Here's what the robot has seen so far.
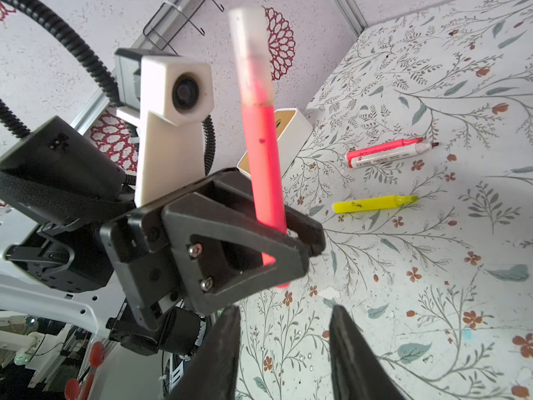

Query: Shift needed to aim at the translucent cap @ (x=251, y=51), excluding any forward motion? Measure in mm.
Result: Move the gripper 12 millimetres to the left and 84 millimetres up.
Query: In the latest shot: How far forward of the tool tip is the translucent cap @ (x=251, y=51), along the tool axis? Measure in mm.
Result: 48 millimetres from the fingertips.
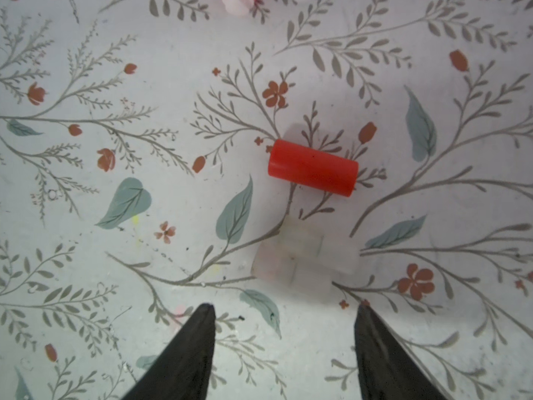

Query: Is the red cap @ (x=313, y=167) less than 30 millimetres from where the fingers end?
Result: No.
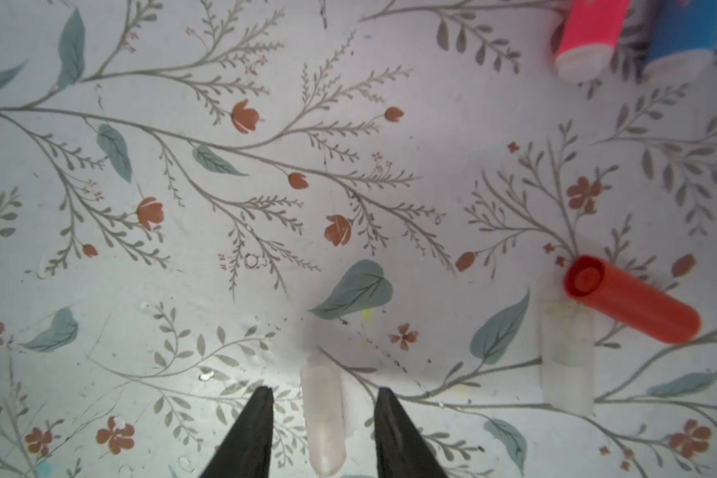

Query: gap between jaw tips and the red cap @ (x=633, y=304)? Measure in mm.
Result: About 115 millimetres.
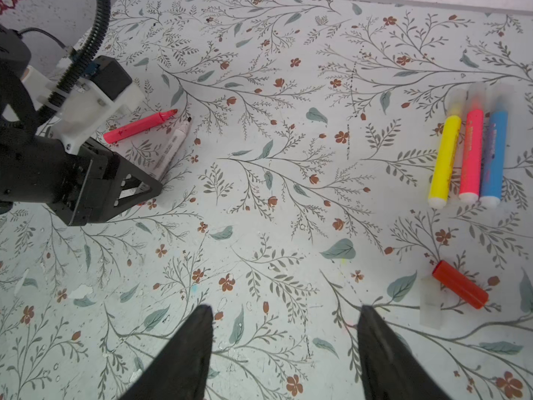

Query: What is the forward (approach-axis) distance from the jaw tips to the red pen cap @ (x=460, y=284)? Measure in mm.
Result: Roughly 84 millimetres ahead of the tips.
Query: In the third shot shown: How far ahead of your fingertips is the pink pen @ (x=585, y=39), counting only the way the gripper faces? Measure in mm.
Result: Looks like 50 millimetres.
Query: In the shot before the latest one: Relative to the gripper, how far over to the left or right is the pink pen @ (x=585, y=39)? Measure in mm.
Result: 89 millimetres to the right to line up with the pink pen @ (x=585, y=39).
